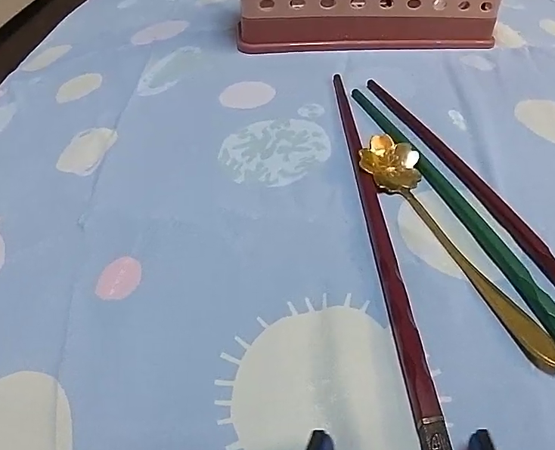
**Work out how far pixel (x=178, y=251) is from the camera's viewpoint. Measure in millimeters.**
roughly 173 mm

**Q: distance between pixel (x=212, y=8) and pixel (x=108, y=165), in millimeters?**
roughly 216 mm

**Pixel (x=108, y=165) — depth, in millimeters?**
roughly 216 mm

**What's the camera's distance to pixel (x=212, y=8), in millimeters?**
roughly 366 mm

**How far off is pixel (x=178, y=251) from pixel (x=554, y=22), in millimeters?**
roughly 403 mm

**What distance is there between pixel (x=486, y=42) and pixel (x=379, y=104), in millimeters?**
roughly 136 mm

